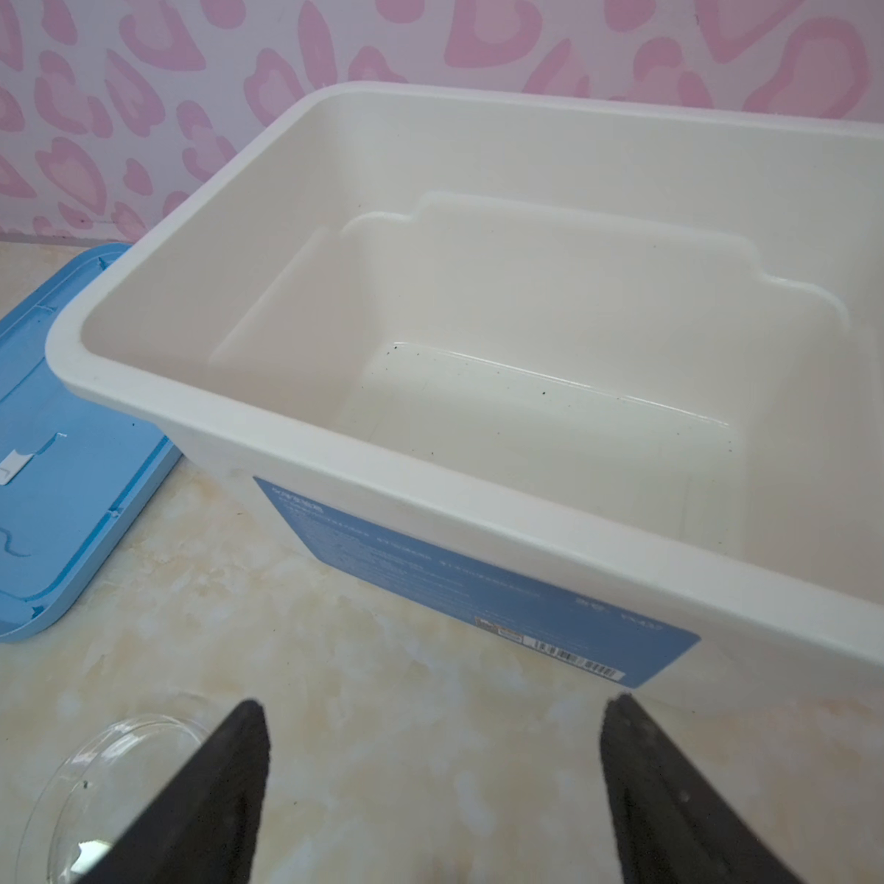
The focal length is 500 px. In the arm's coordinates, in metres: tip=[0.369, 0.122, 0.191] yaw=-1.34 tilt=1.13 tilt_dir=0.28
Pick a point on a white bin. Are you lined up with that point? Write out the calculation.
White bin: pixel (491, 459)
Going straight down, the gripper lands at: (463, 802)
Gap right in the image ≈ 0.028 m
Gap up in the image ≈ 0.182 m
Image right, in the arm's axes = (cos(yaw), sin(yaw)) = (cos(-1.34), sin(-1.34)) = (0.229, -0.973)
Image up, in the arm's axes = (-sin(yaw), cos(yaw)) = (0.973, 0.229)
Move = gap right × image right + gap up × image up = 0.028 × (0.229, -0.973) + 0.182 × (0.973, 0.229) = (0.183, 0.014) m
New position = tip + move = (0.369, 0.122) + (0.183, 0.014) = (0.552, 0.136) m
Length of the move = √(0.183² + 0.014²) = 0.184 m
Lined up (within 0.02 m)? 0.184 ≥ 0.02, so no
